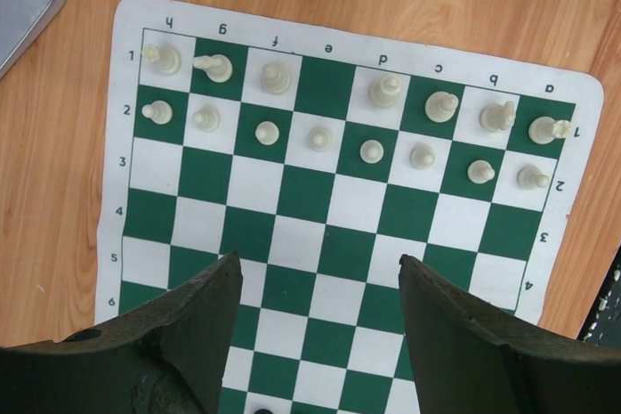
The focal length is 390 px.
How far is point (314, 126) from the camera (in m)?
0.267
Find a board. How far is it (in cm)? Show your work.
Location: (320, 215)
Edge pixels: (102, 197), (550, 274)
Apparent size = √((550 - 102)² + (274 - 197)²) = 455 px
Actual size ≈ 33.3 cm
Depth = focal length × actual size / apparent size = 390 × 33.3 / 455 = 28.5 cm
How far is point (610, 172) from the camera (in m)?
0.262
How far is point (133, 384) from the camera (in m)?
0.063
